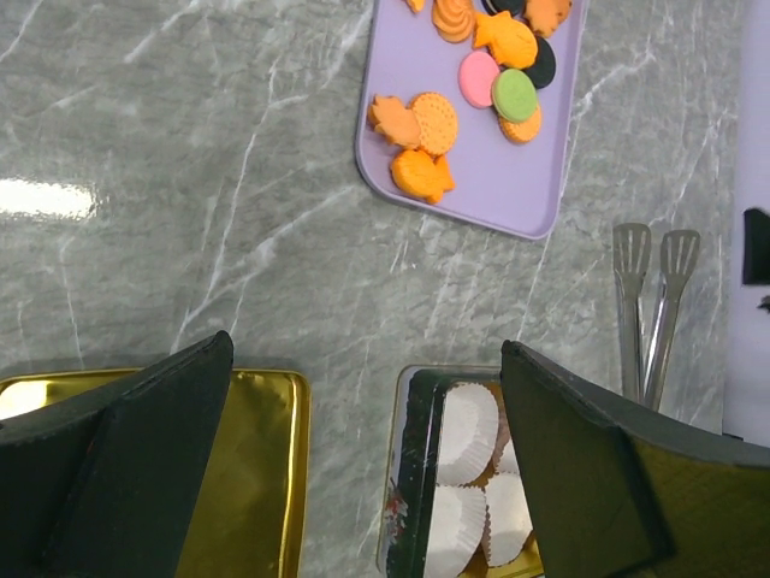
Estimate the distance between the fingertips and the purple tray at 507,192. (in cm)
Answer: 31.7 centimetres
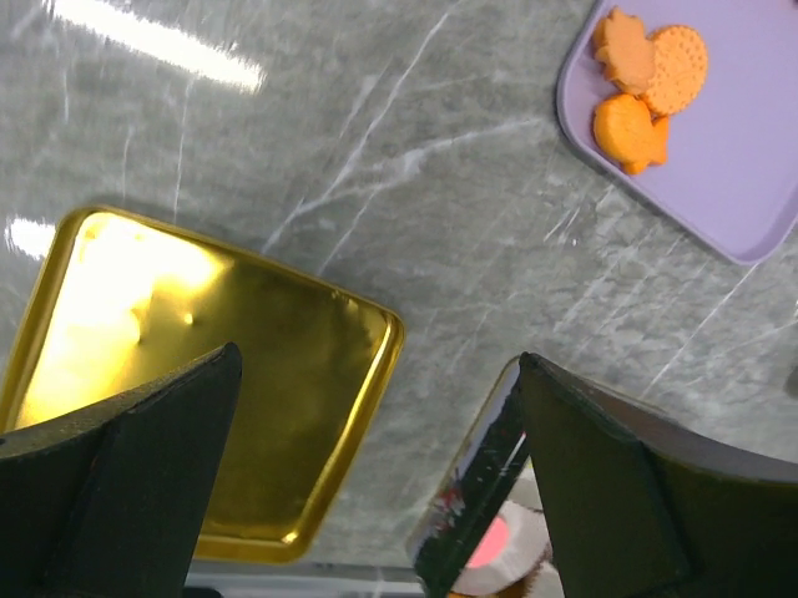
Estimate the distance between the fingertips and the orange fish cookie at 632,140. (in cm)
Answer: 21.7 centimetres
